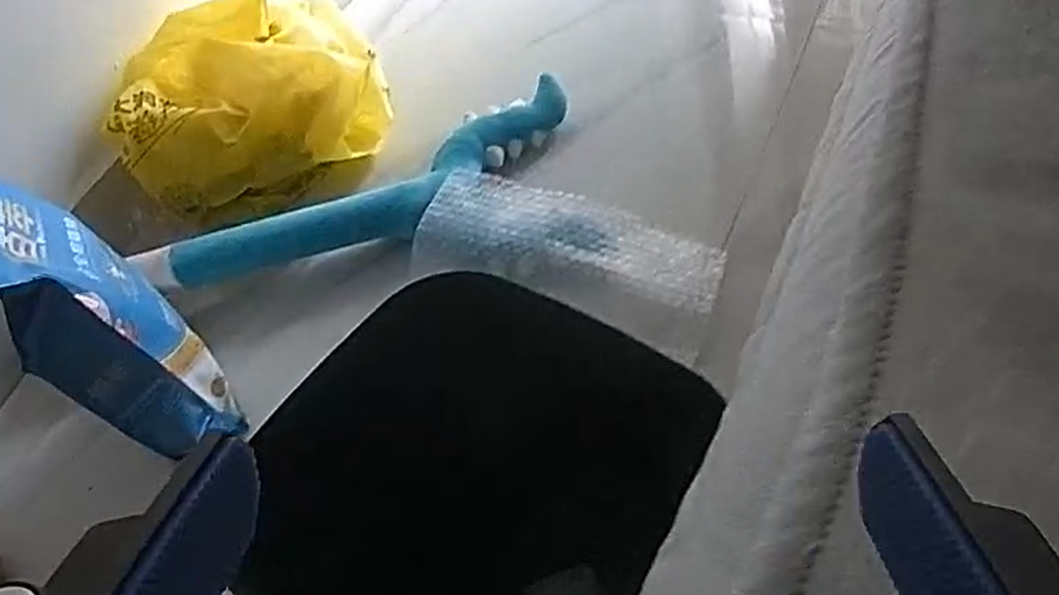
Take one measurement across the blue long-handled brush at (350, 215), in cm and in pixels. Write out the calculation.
True size ≈ 45.5 cm
Endpoints: (187, 290), (562, 119)
Size in pixels = √((562 − 187)² + (290 − 119)²) = 412 px
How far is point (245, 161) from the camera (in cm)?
90.1
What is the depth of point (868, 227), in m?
0.240
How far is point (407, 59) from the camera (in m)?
1.121
